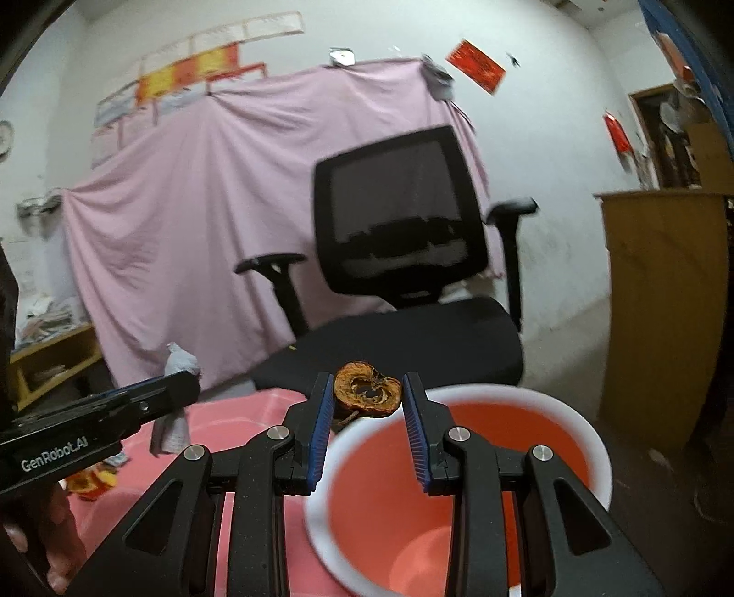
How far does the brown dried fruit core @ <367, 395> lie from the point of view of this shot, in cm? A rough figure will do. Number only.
12
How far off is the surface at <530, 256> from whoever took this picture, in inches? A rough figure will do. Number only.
51
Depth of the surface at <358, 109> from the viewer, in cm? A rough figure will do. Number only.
99
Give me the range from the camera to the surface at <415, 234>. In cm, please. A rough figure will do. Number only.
73
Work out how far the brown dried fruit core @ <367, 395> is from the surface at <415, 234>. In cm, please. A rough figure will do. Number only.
66
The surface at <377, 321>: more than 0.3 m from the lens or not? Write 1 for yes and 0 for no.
1
